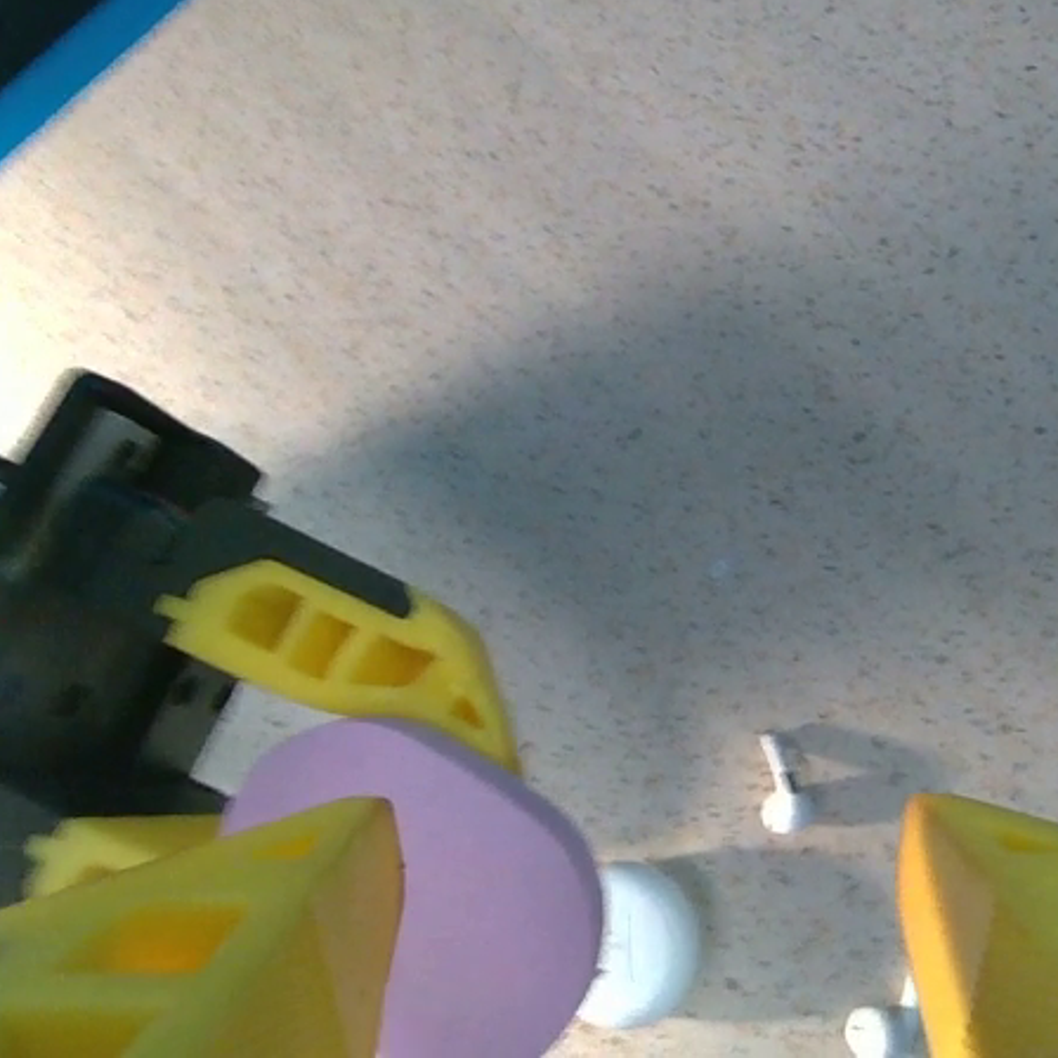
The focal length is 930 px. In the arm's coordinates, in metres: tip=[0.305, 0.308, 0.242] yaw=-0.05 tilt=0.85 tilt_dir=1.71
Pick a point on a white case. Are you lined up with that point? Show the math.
White case: at (643, 945)
Going straight down, the gripper lands at: (793, 851)
Error right in the image ≈ -0.046 m
Error up in the image ≈ -0.027 m
Image right, in the arm's axes = (cos(yaw), sin(yaw)) = (cos(-0.05), sin(-0.05)) = (0.999, -0.050)
Image up, in the arm's axes = (-sin(yaw), cos(yaw)) = (0.050, 0.999)
Move = error right × image right + error up × image up = -0.046 × (0.999, -0.050) + (-0.027) × (0.050, 0.999) = (-0.047, -0.025) m
Target = tip + move = (0.305, 0.308) + (-0.047, -0.025) = (0.258, 0.283) m
Length of the move = √((-0.047)² + (-0.025)²) = 0.053 m
Lined up (within 0.02 m)? 0.053 ≥ 0.02, so no
